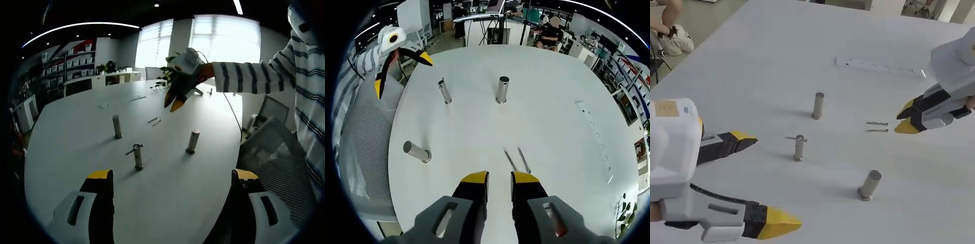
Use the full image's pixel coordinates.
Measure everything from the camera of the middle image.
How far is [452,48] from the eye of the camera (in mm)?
2032

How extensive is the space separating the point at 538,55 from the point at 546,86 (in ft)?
0.87

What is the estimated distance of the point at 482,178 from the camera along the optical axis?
0.09 m

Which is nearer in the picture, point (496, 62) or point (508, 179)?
point (508, 179)

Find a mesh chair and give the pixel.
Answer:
(360, 127)

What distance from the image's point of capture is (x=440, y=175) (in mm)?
163

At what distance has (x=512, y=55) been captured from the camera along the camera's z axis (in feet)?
1.28

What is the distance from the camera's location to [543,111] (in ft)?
0.81

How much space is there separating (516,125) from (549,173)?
12.0 cm

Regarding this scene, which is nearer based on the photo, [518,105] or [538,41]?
[518,105]

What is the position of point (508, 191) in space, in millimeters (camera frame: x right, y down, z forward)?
(23, 114, 158)

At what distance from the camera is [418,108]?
231mm

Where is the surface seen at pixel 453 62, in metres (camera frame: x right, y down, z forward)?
(-0.156, -0.235, 0.341)

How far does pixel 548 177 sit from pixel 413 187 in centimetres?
26.7

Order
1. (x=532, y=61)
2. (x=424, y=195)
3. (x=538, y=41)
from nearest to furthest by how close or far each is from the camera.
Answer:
(x=424, y=195) < (x=532, y=61) < (x=538, y=41)

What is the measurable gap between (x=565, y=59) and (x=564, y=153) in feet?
2.04

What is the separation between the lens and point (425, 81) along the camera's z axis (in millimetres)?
284

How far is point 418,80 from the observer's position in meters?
0.29

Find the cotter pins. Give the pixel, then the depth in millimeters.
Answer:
(524, 159), 188 millimeters
